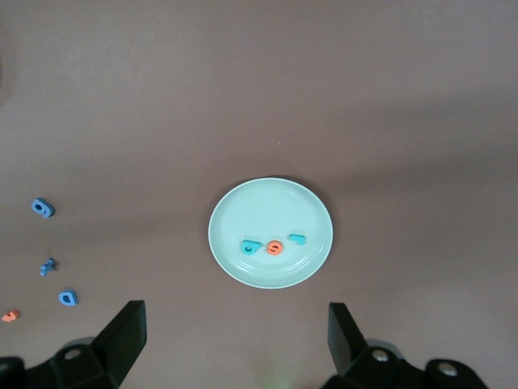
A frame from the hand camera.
Q: what's the side-to-side gap from the fingers to the blue plate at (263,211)
Report lengths in inches.
A: Right by 0.7 inches
Q: how far till the fingertips are even with the blue plate
Report lengths in inches.
A: 13.6 inches
